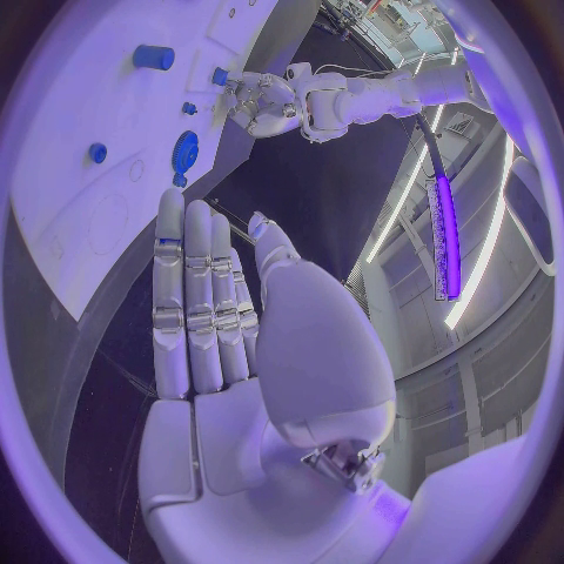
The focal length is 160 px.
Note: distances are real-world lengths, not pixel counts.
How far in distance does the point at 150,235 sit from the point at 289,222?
101.7 centimetres

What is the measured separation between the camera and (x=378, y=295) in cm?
233.7

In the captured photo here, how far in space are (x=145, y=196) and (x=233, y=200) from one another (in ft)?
3.24

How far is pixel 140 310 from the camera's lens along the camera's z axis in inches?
24.37

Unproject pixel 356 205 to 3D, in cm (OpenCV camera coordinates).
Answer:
(58.6, -44.8, 103.5)

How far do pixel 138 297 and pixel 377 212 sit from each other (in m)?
1.61

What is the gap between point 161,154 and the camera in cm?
16.4

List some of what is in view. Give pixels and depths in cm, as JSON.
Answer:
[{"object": "blue gear", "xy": [185, 152], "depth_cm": 19.5}]

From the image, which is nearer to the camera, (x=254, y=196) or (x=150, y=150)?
(x=150, y=150)

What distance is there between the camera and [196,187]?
0.34 metres

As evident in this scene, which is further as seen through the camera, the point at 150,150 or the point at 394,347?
the point at 394,347

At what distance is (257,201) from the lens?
1079 mm

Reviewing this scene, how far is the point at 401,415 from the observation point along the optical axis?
1.37m

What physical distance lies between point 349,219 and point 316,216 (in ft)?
0.85

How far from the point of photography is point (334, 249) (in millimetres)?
1274

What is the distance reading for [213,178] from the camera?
405 millimetres

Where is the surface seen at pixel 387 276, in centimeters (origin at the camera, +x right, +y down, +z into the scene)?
(242.8, -8.2, 301.6)

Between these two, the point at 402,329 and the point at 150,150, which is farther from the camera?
the point at 402,329
